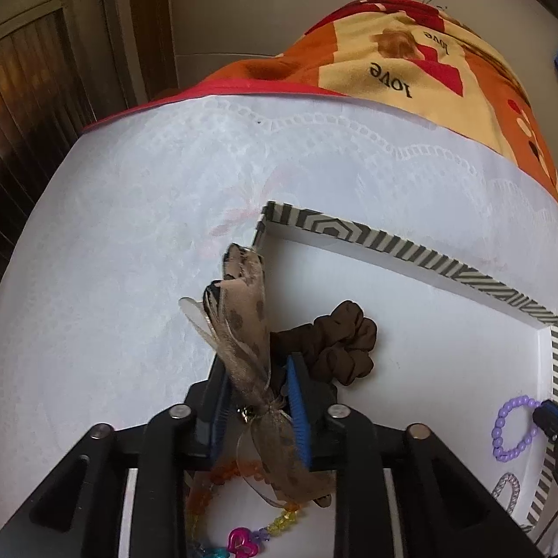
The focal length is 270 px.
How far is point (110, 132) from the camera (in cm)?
20.0
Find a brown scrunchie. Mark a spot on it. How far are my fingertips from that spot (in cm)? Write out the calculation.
Where the fingertips would meet: at (260, 361), depth ≈ 13.1 cm
Brown scrunchie: at (342, 344), depth ≈ 14.1 cm
Ahead = object depth - fingertip depth = 14.1 - 13.1 = 1.0 cm
Right of the fingertips ≈ 4.6 cm
Down from the fingertips ≈ -0.6 cm
Distance = sqrt(ahead^2 + right^2 + down^2) = sqrt(1.0^2 + 4.6^2 + (-0.6)^2) = 4.7 cm
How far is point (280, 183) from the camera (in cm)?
18.0
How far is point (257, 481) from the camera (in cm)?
12.4
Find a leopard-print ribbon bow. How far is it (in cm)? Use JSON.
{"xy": [244, 305], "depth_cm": 10.7}
